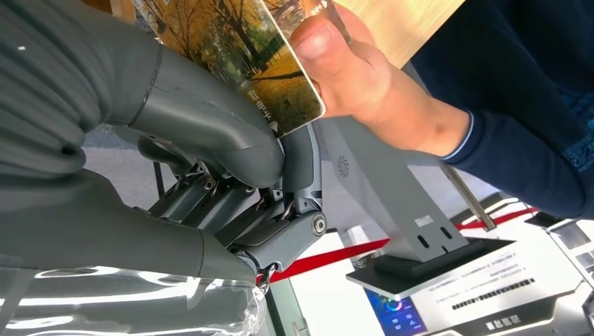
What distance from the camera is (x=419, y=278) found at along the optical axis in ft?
2.388

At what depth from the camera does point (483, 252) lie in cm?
77.2

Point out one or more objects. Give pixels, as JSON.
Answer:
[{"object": "card", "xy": [239, 57]}]
